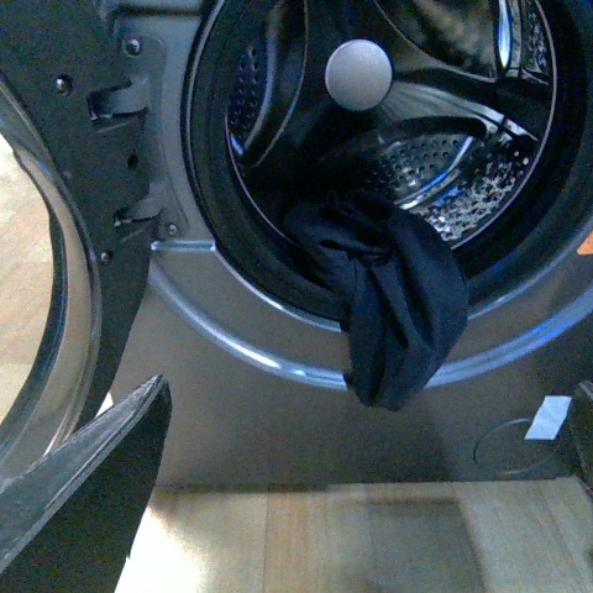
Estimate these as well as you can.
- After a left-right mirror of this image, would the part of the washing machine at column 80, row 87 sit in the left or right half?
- Right
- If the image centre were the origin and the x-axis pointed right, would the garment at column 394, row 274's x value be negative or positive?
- Positive
